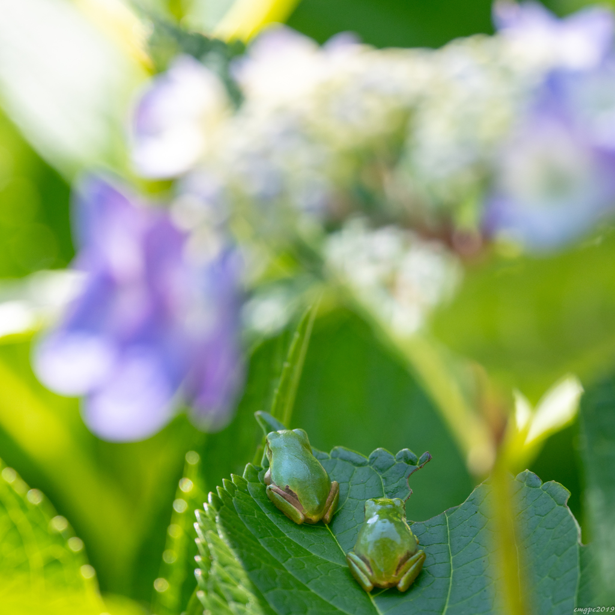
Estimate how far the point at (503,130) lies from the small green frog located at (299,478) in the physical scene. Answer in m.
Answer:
about 0.107m
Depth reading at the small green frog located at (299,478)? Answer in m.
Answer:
about 0.291m
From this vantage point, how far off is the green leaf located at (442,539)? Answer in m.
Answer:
about 0.301m
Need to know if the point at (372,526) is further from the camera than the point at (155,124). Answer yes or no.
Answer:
no
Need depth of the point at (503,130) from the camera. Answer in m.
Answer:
about 0.266m
